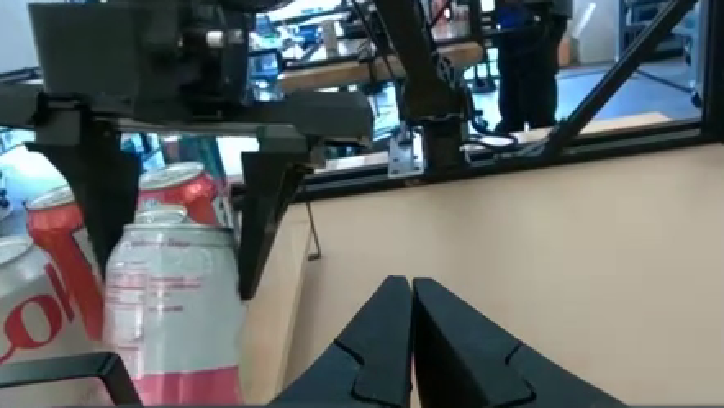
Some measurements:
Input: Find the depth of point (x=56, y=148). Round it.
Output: about 25cm
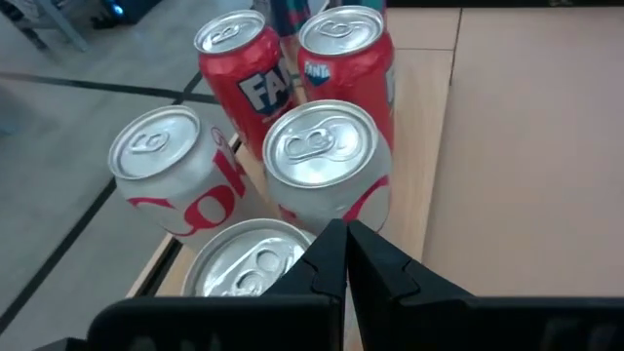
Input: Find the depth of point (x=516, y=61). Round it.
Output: about 37cm
